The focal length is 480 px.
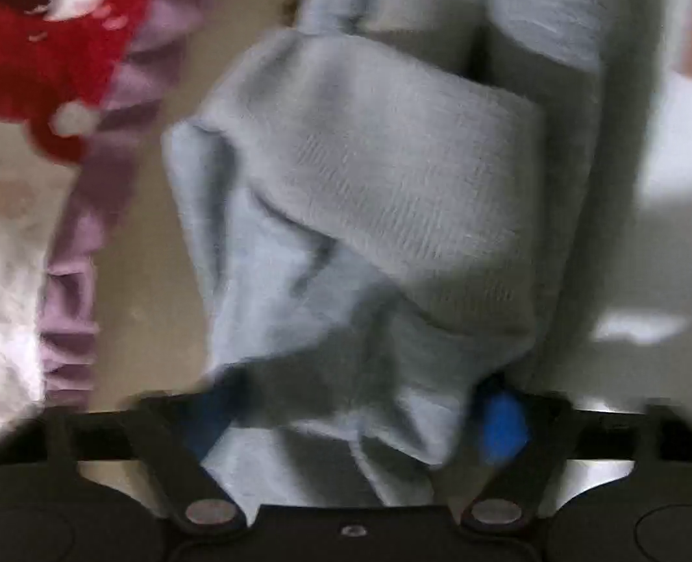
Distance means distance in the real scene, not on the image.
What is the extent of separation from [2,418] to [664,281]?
0.503 metres

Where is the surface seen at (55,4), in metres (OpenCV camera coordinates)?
(-0.188, -0.173, 0.224)

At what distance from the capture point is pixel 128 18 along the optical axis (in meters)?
0.249

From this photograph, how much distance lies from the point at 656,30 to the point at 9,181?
37.3 centimetres

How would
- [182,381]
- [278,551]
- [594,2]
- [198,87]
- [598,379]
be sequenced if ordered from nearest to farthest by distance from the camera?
1. [278,551]
2. [594,2]
3. [598,379]
4. [198,87]
5. [182,381]

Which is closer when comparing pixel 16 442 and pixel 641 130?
pixel 16 442

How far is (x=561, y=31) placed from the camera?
9.4cm

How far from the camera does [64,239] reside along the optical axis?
291 mm

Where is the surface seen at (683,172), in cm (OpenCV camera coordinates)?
(9.1, -2.8, 10.2)

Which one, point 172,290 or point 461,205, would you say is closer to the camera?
point 461,205

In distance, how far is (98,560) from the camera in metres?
0.045

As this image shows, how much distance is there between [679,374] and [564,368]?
0.135 feet

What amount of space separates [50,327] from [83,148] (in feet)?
0.444

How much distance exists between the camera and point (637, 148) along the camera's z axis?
114mm

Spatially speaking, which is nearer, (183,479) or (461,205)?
(183,479)

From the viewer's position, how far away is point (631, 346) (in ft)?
0.390

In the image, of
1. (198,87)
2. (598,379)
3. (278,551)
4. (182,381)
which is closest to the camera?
(278,551)

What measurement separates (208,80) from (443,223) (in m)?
0.289

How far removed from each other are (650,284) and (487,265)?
0.184 ft

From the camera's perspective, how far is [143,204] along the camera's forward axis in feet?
1.135

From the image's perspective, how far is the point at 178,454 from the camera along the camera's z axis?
71mm

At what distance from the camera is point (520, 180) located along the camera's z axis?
3.91 inches

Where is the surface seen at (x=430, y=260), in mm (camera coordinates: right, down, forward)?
(18, -4, 102)
